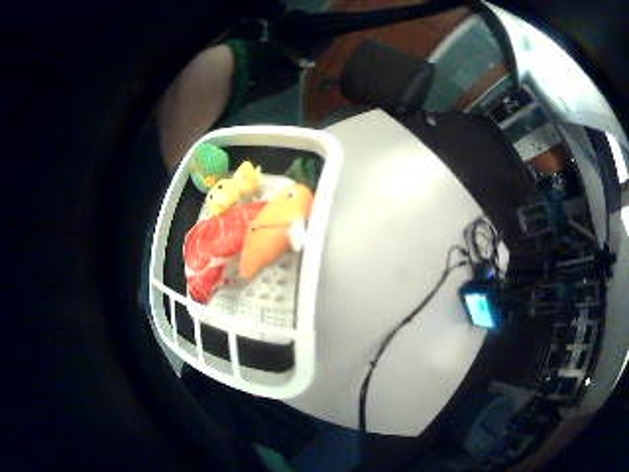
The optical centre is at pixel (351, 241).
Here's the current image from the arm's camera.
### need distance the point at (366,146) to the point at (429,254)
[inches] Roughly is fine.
13in

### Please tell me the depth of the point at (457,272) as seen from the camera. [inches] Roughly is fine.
13in

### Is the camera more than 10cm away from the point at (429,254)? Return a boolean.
true

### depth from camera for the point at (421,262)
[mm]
325mm

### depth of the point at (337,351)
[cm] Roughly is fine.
26cm

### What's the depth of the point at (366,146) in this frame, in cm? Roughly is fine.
38cm

